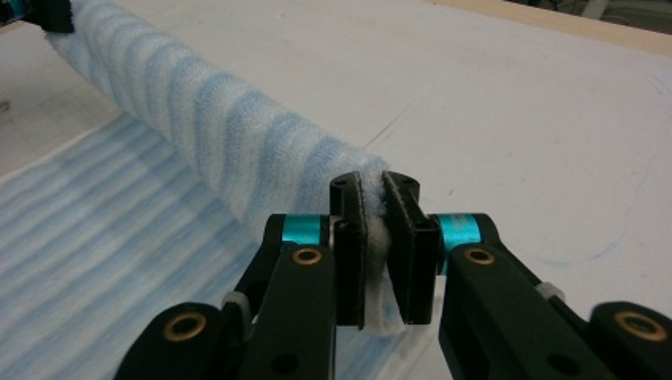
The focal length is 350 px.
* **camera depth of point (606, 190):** 17.4 centimetres
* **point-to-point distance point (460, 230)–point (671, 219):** 15.3 centimetres
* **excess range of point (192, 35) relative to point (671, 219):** 17.8 centimetres
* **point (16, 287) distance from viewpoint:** 17.8 centimetres
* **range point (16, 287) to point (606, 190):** 30.8 centimetres
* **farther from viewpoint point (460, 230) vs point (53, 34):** point (53, 34)
